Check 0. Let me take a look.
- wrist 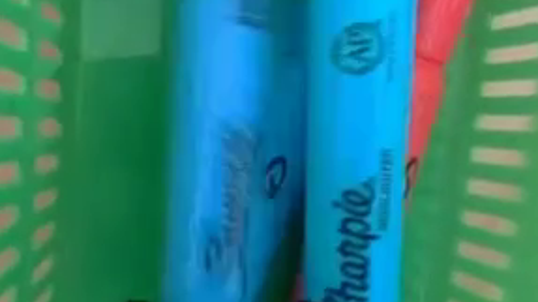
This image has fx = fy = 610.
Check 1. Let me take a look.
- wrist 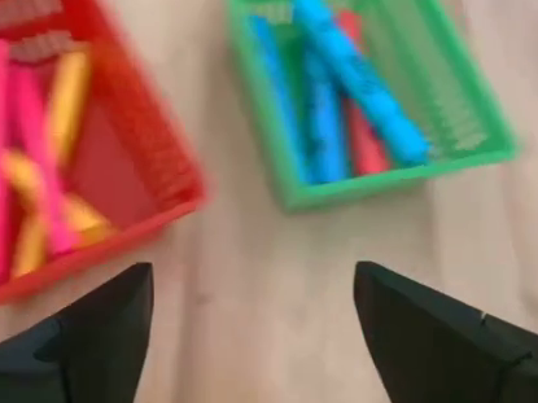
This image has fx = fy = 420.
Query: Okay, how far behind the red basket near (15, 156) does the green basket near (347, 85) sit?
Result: It's 48 mm farther away.
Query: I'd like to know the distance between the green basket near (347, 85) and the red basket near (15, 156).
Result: About 178 mm, straight-line.
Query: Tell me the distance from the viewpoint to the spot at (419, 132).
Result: 228 mm from the camera.
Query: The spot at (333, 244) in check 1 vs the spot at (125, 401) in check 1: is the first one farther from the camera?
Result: yes
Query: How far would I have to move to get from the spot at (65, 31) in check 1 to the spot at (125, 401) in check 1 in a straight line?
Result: Close to 217 mm.
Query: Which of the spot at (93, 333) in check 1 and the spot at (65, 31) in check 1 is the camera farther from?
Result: The spot at (65, 31) in check 1 sits farther back.
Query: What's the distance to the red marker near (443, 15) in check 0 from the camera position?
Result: Its depth is about 120 mm.
